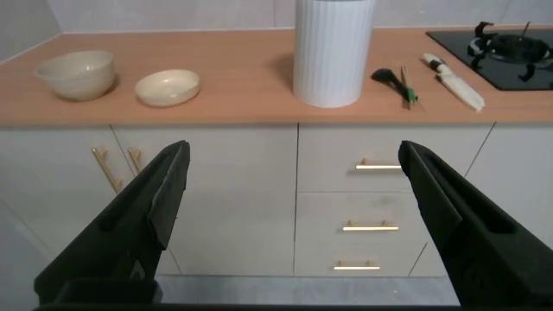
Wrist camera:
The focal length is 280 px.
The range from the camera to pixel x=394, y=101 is 54.7 cm.
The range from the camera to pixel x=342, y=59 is 46.9 cm.
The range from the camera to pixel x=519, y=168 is 61.5 cm.
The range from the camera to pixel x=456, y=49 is 75.7 cm.
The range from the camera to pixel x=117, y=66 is 73.3 cm.
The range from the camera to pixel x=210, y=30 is 96.9 cm.
